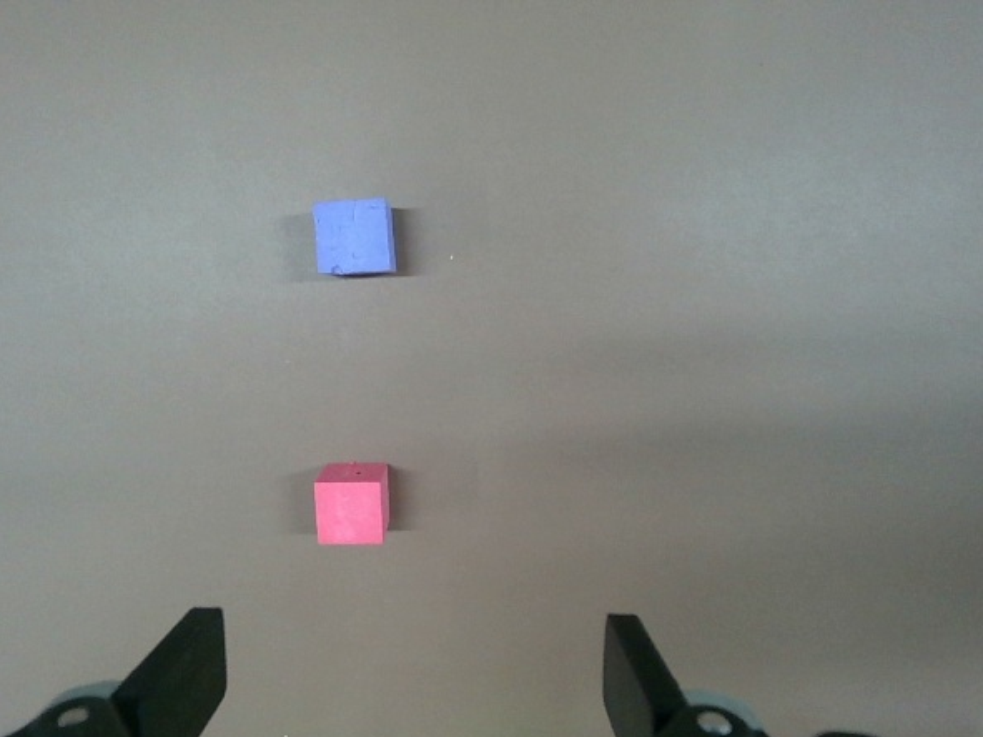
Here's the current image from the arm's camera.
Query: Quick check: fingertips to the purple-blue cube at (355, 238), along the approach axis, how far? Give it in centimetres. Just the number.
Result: 39.1
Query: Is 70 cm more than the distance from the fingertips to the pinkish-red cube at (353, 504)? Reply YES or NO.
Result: YES
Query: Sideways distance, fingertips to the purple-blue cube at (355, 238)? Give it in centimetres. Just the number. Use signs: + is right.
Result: -7.5
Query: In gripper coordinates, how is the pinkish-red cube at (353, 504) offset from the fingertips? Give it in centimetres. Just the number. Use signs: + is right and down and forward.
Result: [-8.3, 6.3, 41.3]
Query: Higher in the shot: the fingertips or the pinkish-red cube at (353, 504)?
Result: the pinkish-red cube at (353, 504)
